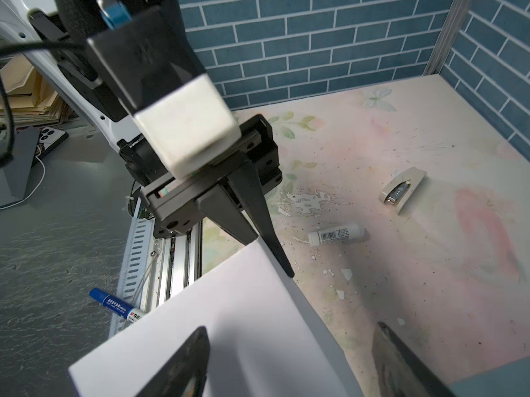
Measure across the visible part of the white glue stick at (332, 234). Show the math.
Physical size ≈ 10.1 cm
Edges: (308, 240), (362, 228)
Size in pixels = √((362 - 308)² + (240 - 228)²) = 55 px
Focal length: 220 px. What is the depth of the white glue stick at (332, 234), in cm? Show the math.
Distance = focal length · physical size / size in pixels = 220 · 10.1 / 55 = 40.4 cm
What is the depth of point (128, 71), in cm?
7.4
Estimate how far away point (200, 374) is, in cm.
8.3
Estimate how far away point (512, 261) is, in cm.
38.1
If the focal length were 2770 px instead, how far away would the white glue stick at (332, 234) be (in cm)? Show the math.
Distance = focal length · physical size / size in pixels = 2770 · 10.1 / 55 = 508.7 cm
